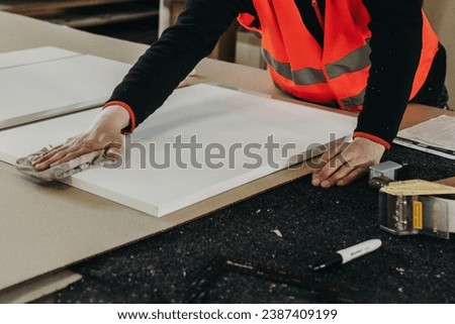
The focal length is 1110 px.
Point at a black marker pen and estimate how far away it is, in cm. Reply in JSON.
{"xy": [347, 254], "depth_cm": 190.0}
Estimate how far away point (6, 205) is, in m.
2.05
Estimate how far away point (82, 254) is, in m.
1.87
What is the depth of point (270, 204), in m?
2.11
